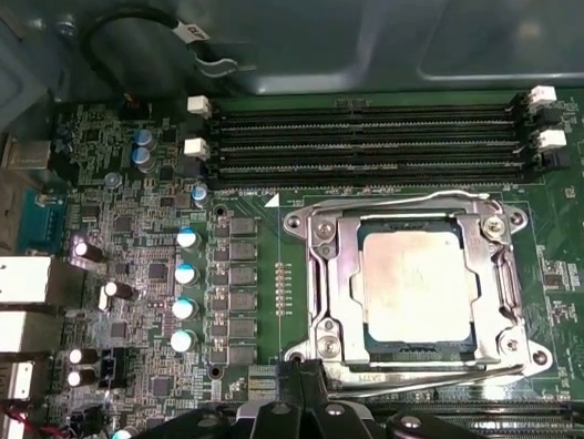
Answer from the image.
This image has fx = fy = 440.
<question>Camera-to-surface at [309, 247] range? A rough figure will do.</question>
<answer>18 cm</answer>
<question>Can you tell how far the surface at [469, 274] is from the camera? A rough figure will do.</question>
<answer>18 cm</answer>
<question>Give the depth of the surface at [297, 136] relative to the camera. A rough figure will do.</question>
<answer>20 cm</answer>
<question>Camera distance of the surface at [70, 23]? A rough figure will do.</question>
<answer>16 cm</answer>
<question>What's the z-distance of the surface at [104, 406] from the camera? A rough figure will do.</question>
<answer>17 cm</answer>
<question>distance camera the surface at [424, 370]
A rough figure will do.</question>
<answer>17 cm</answer>
